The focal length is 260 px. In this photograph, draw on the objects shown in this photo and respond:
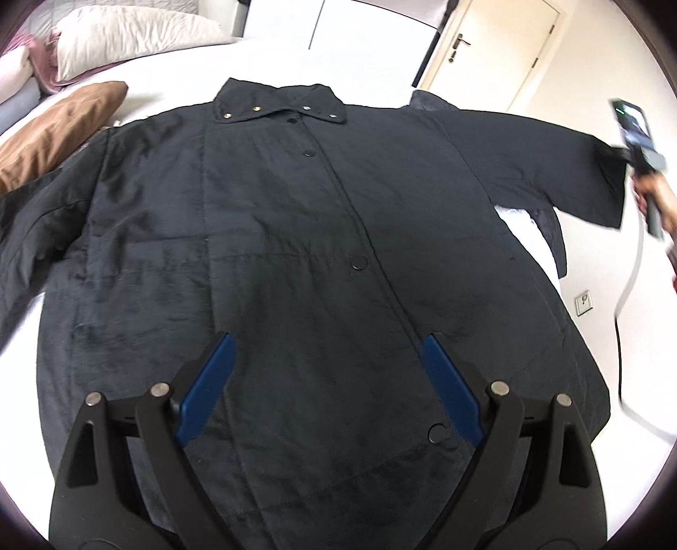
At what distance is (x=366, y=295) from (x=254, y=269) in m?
0.084

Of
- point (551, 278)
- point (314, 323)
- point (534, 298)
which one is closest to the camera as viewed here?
point (314, 323)

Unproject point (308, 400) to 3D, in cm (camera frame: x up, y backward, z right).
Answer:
(-7.4, -13.3, -1.2)

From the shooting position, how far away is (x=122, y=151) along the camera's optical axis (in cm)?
20.2

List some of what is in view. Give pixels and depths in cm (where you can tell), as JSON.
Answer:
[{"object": "white pillow", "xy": [126, 38]}, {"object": "cream door", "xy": [503, 50]}, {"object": "white bed", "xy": [271, 59], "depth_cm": 71.6}, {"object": "brown pillow", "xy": [55, 131]}, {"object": "large black snap-front jacket", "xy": [295, 236], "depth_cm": 20.5}]

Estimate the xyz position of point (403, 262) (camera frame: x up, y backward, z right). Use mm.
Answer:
(6, -222, 65)

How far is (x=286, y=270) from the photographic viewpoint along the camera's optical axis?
0.606 ft

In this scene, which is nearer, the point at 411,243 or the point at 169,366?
the point at 169,366

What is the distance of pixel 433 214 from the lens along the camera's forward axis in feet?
0.892

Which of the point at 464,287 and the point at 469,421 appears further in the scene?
the point at 464,287

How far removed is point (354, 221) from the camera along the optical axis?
234 millimetres

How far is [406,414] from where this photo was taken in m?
0.141

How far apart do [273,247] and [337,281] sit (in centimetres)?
5.4

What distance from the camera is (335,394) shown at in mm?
140

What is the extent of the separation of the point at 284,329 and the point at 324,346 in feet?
0.088

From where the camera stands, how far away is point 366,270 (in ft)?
0.673

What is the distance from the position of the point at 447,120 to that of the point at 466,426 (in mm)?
548

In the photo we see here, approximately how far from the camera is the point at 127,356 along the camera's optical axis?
0.112m
